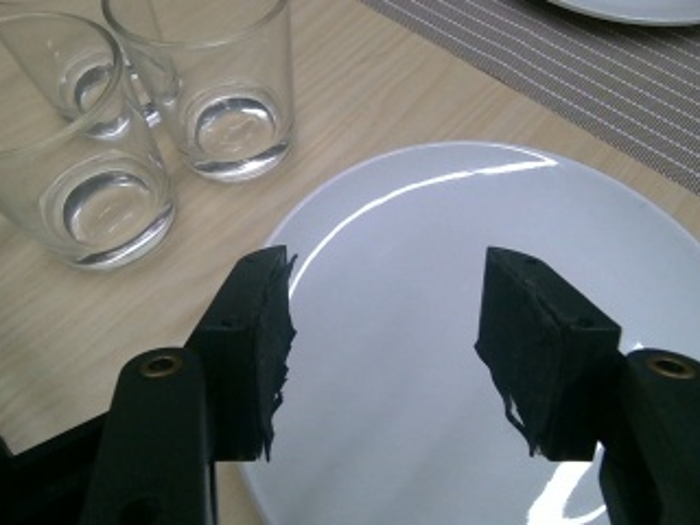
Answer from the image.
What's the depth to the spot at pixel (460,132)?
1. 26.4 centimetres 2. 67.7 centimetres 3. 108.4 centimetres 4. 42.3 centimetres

1

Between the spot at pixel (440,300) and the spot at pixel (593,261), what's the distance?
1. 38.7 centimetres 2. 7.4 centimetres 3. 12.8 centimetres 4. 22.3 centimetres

2

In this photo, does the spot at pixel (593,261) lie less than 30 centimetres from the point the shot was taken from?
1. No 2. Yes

2

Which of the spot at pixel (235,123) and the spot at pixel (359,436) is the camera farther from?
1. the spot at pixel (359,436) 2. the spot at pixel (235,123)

2

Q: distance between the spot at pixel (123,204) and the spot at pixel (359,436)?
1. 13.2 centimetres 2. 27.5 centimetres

1

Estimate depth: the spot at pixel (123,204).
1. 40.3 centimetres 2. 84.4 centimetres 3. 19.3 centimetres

3

